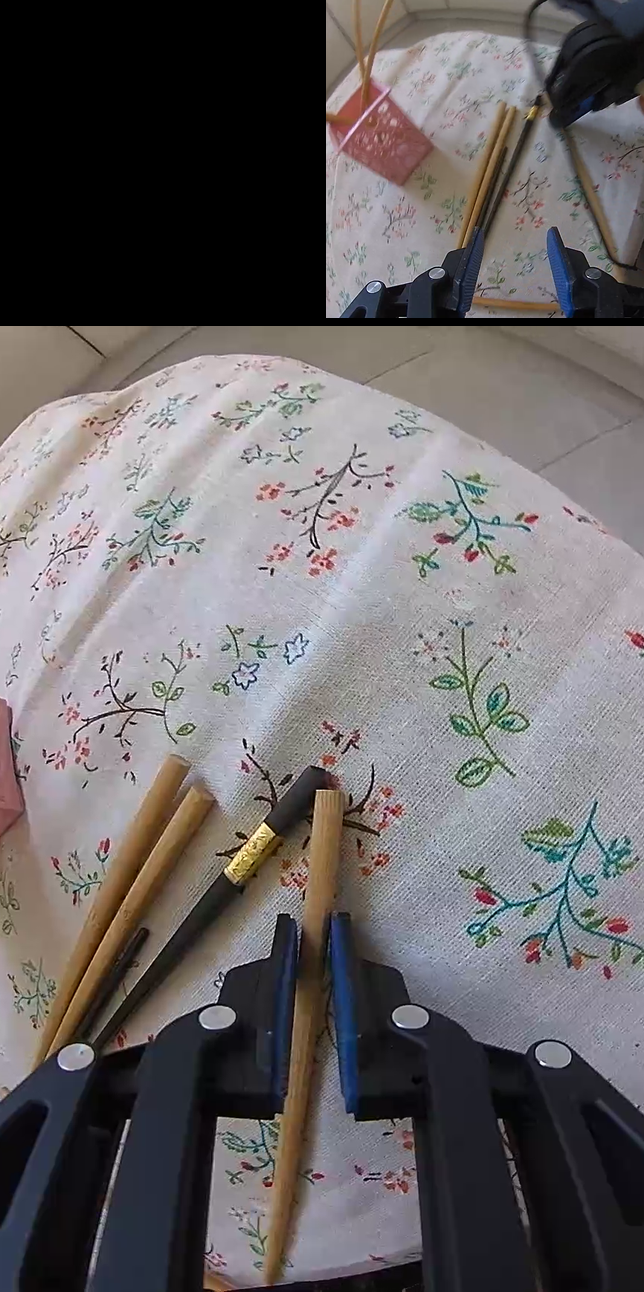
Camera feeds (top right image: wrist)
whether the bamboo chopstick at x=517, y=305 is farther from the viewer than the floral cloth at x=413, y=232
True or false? False
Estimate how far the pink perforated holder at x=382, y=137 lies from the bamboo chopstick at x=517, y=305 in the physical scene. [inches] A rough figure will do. Approximately 8 inches
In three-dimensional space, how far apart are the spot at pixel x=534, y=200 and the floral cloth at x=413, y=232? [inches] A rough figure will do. Approximately 5 inches
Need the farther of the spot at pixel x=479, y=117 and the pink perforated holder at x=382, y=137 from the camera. The spot at pixel x=479, y=117
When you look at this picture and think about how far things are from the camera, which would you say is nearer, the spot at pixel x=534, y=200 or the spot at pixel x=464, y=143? The spot at pixel x=534, y=200
